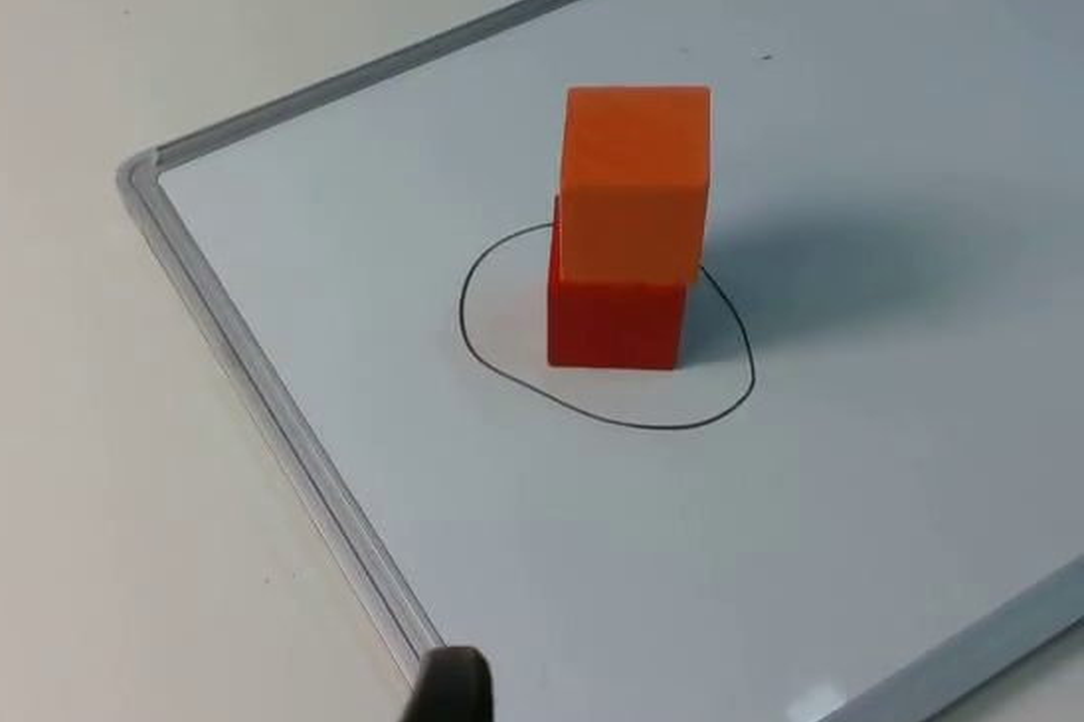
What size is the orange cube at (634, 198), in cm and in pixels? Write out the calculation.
Real size ≈ 6.7 cm
Opposite edges: (634, 88), (634, 281)
Size in the image = 281 - 88 = 193 px
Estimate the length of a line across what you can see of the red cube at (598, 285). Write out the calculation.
Real size ≈ 4.9 cm
Opposite edges: (548, 284), (685, 288)
Size in the image = √((685 - 548)² + (288 - 284)²) = 137 px
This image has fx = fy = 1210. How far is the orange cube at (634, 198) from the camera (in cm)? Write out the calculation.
Distance = focal length · real size / size in the image = 1210 · 6.7 / 193 = 42.0 cm
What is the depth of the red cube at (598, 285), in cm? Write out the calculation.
Distance = focal length · real size / size in the image = 1210 · 4.9 / 137 = 43.3 cm
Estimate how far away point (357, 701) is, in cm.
40.6
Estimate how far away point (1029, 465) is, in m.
0.439
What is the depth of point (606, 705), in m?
0.396
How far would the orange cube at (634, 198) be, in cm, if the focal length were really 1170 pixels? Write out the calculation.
Distance = focal length · real size / size in the image = 1170 · 6.7 / 193 = 40.6 cm
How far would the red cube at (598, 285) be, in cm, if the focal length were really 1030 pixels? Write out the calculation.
Distance = focal length · real size / size in the image = 1030 · 4.9 / 137 = 36.8 cm
